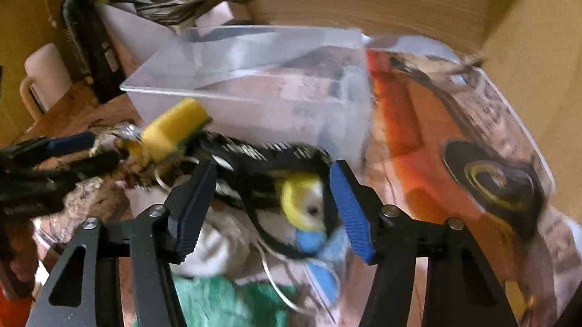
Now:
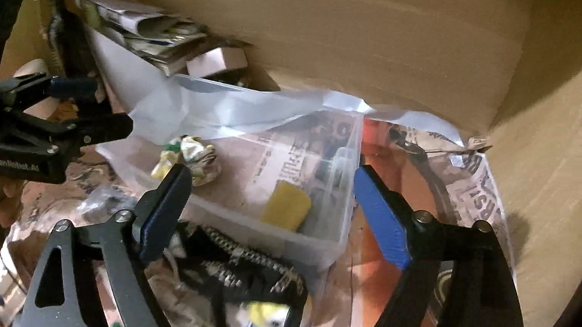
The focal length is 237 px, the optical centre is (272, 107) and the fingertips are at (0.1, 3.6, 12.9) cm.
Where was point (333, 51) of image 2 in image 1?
out of view
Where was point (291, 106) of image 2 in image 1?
[296, 45]
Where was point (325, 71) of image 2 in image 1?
[321, 12]
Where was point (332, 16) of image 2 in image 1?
out of view
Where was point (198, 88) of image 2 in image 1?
[209, 39]
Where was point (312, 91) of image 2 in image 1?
[313, 30]
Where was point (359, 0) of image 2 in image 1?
out of view
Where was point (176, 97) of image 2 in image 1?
[189, 53]
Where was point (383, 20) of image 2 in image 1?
out of view
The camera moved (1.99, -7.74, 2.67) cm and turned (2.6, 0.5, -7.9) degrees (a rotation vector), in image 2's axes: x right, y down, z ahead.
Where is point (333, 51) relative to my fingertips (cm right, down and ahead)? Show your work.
Same point in image 1: out of view, so can't triangulate
Depth ~ 32.7 cm
Right of the camera ~ 8.8 cm
Down from the camera ~ -8.1 cm
From the fingertips = (right, down, depth) - fingertips = (8.8, -8.1, 32.7) - (0.1, 3.6, 12.9) = (8.7, -11.7, 19.8) cm
Between the fingers? no
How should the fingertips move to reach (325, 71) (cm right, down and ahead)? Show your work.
Same point in image 1: (321, 12)
Lens distortion: too large to triangulate
Depth ~ 35.0 cm
Right of the camera ~ 8.0 cm
Down from the camera ~ -5.4 cm
From the fingertips = (right, down, depth) - fingertips = (8.0, -5.4, 35.0) - (0.1, 3.6, 12.9) = (7.9, -9.0, 22.1) cm
Between the fingers? no
